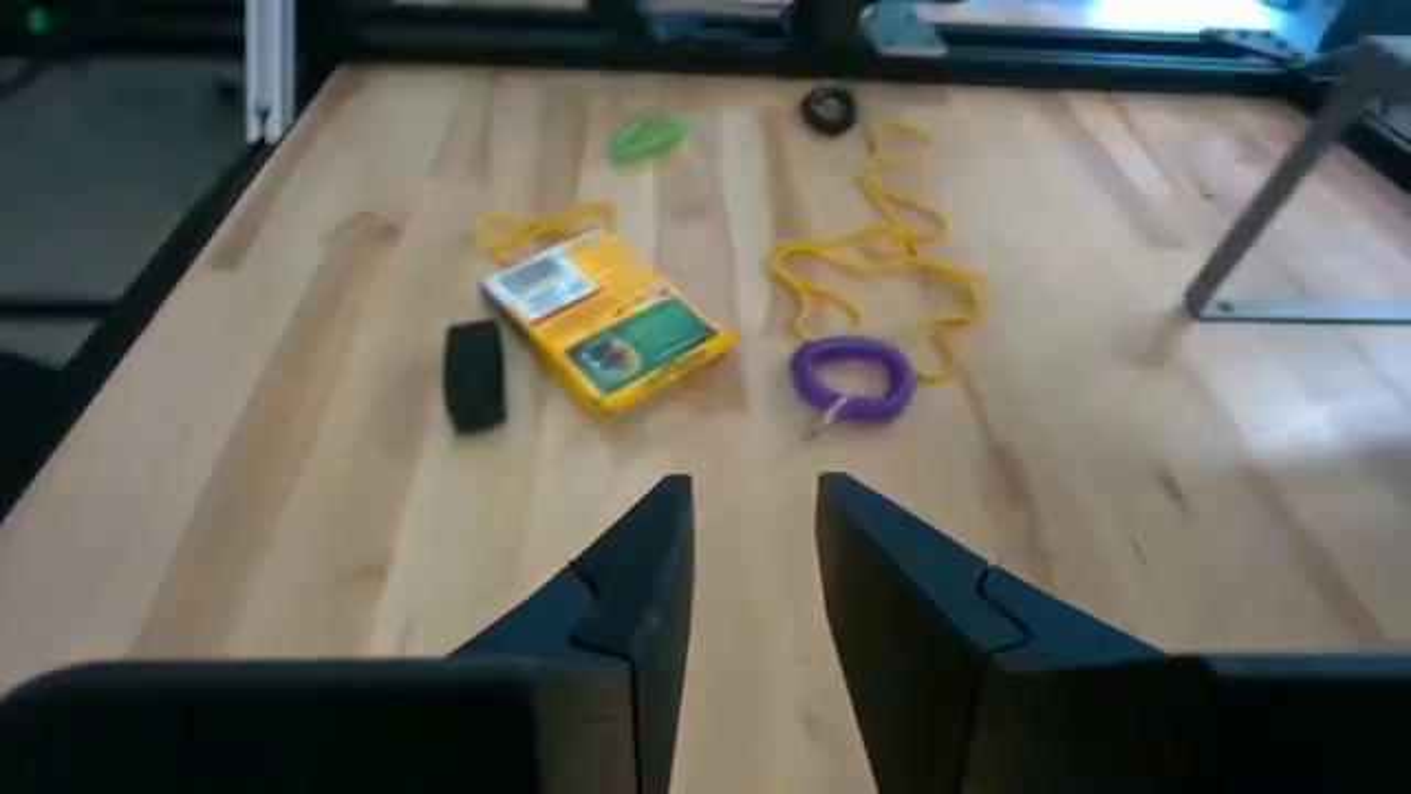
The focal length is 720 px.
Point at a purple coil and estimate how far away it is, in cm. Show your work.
Position in the image: (874, 409)
Opposite edges: (794, 379), (916, 379)
Span in pixels = 916 - 794 = 122 px
Actual span: about 5.4 cm
Distance from the camera = focal length * actual span / span in pixels = 720 * 5.4 / 122 = 31.9 cm
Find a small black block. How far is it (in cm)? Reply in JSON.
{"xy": [472, 373], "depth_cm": 28.8}
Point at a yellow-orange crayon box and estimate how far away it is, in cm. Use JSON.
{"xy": [614, 329], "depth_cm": 32.6}
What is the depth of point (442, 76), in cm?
51.1
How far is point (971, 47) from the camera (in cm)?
55.5
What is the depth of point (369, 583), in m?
0.251
